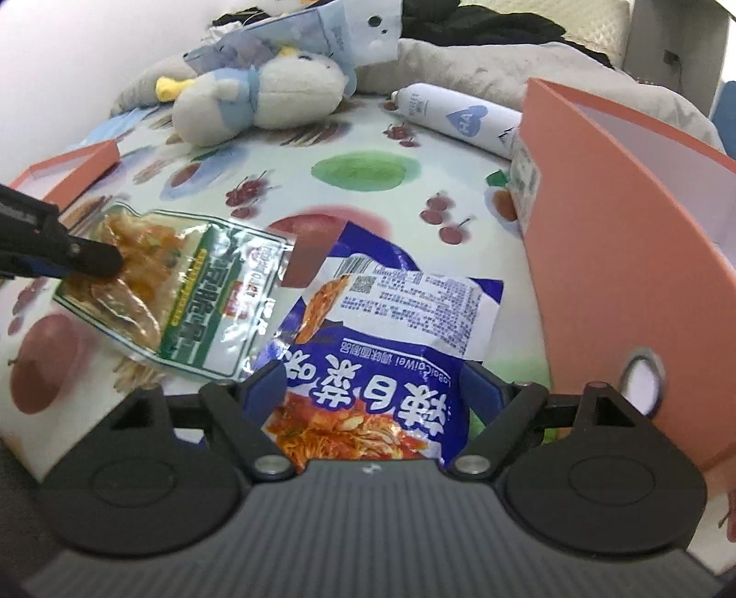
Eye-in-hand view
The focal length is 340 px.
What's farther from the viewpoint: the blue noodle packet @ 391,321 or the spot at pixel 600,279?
blue noodle packet @ 391,321
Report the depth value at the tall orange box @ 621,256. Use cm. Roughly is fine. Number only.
11
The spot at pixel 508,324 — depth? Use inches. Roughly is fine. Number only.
8
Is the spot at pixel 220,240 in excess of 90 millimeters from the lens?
yes
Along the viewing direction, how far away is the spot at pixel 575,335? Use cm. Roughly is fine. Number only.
14
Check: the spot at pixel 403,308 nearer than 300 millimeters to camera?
yes
